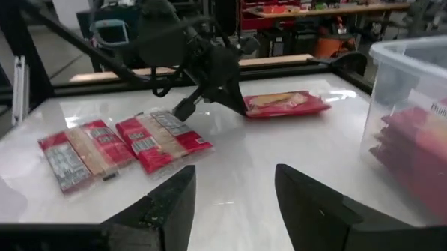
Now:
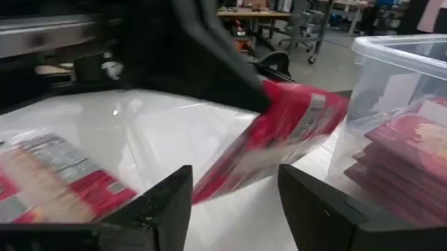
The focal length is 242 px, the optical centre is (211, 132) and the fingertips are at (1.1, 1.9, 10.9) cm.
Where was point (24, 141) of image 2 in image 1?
[152, 112]
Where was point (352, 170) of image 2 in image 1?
[374, 149]
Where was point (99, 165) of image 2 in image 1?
[191, 128]
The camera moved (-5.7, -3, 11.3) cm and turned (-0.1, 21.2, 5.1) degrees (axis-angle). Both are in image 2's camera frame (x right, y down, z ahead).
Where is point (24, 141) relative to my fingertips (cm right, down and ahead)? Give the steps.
Same point in image 1: (152, 112)
Lens distortion: small
With the camera's turn undone = (152, 112) rotated by (0.1, -21.2, -5.1) degrees = (40, 119)
Shift in y = 119 - 141 = -22 px
Pixels from centre = 119 - 132 = -13 px
Depth = (focal length * move down - pixels from centre * move ahead) / shift = (242 * (-3) - (-13) * 11.3) / (-22) = (-726 - (-146.9)) / (-22) = -579.1 / (-22) = 26.3 cm
Right of the camera: about -20.6 cm
Down from the camera: about 1.0 cm
Offset = (right, down, depth) - fingertips = (-20.6, 1.0, 26.3) - (1.1, 1.9, 10.9) = (-21.7, -0.9, 15.4) cm
Between the fingers? no
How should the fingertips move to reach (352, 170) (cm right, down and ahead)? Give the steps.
Same point in image 1: (374, 149)
Lens distortion: small
With the camera's turn undone = (374, 149) rotated by (0.1, -21.2, -5.1) degrees = (267, 137)
Shift in x = 267 - 352 = -85 px
Pixels from centre = 267 - 211 = 56 px
Depth = (focal length * move right - pixels from centre * move ahead) / shift = (242 * (-5.7) - 56 * 11.3) / (-85) = (-1379.4 - 632.8) / (-85) = -2012.2 / (-85) = 23.7 cm
Right of the camera: about 14.0 cm
Down from the camera: about 3.8 cm
Offset = (right, down, depth) - fingertips = (14.0, 3.8, 23.7) - (1.1, 1.9, 10.9) = (12.9, 1.9, 12.8) cm
Between the fingers? no
